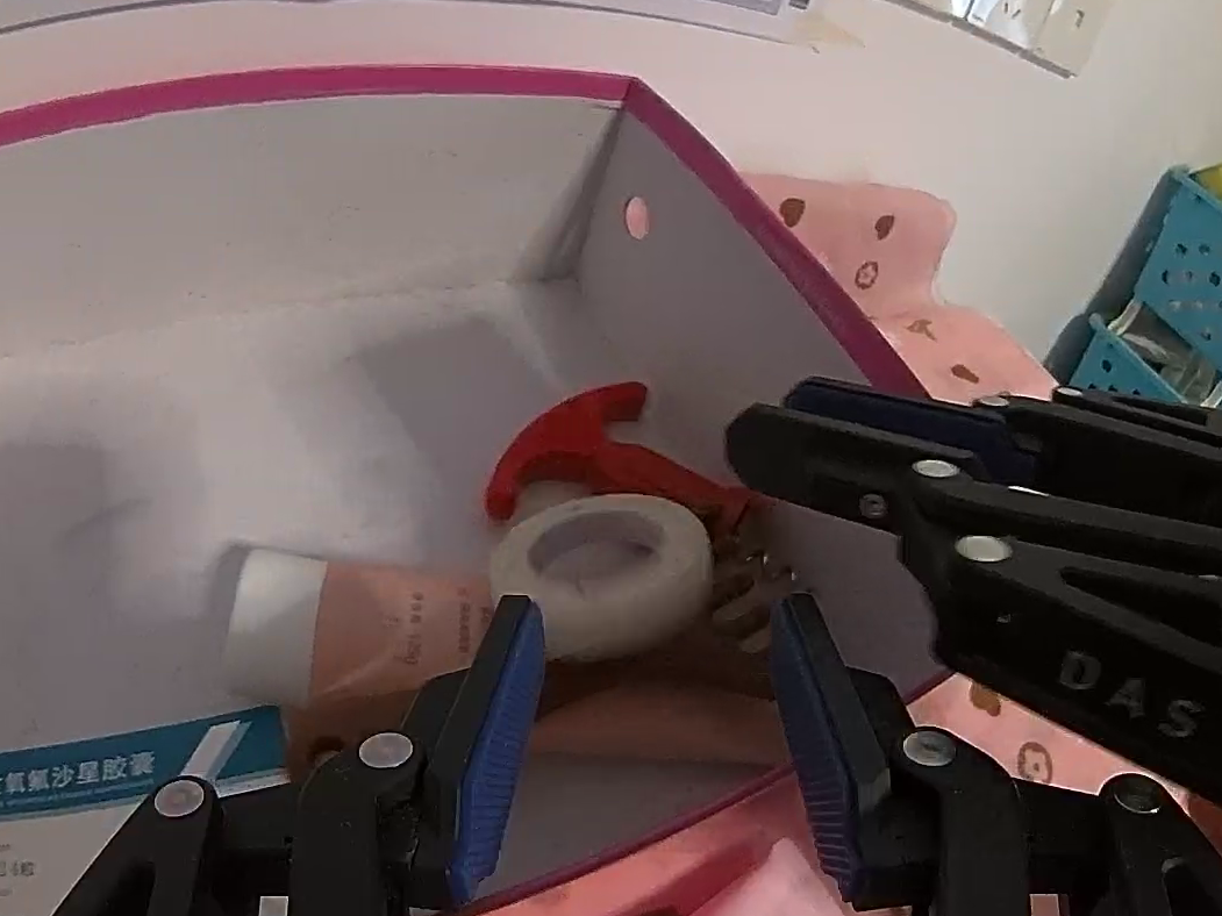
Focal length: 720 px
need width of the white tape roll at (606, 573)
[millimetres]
Close to 59 mm.
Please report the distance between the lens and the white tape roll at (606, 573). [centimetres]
Its depth is about 18.9 cm.
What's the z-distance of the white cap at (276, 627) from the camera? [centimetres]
Approximately 15.7 cm.
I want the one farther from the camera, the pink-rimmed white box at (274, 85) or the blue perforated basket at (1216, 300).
The blue perforated basket is further away.
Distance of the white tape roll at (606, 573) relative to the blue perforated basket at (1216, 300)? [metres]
Straight line: 0.793 m.
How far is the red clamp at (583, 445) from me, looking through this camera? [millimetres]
Roughly 246 mm from the viewpoint.
